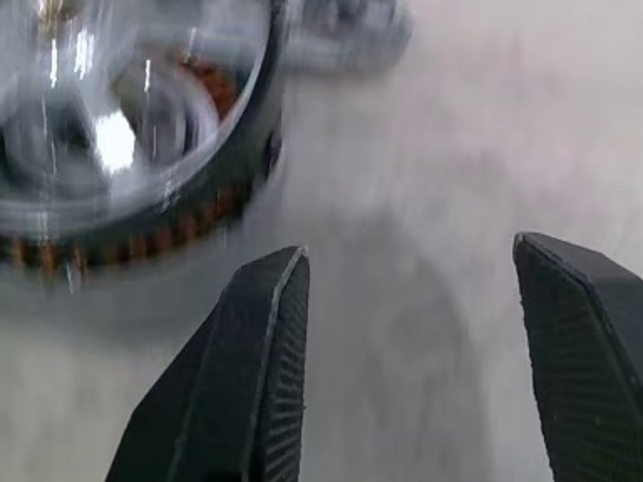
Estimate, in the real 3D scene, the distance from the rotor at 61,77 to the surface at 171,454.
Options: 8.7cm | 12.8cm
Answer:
8.7cm
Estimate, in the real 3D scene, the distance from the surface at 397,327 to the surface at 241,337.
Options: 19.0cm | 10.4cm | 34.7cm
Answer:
10.4cm
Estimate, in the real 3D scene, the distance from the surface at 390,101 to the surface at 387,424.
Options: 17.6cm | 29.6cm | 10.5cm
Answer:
10.5cm
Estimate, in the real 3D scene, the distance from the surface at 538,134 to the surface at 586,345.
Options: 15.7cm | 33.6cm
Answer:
15.7cm
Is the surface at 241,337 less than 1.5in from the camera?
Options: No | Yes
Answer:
No
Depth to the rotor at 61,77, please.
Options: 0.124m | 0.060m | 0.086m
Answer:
0.124m
